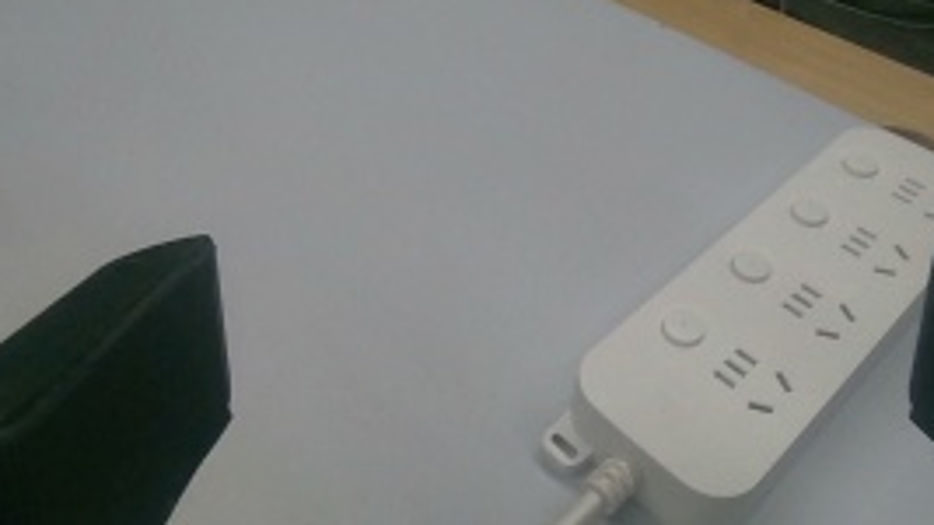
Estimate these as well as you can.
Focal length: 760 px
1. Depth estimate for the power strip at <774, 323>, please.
26.6 cm
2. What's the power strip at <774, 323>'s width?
6.6 cm
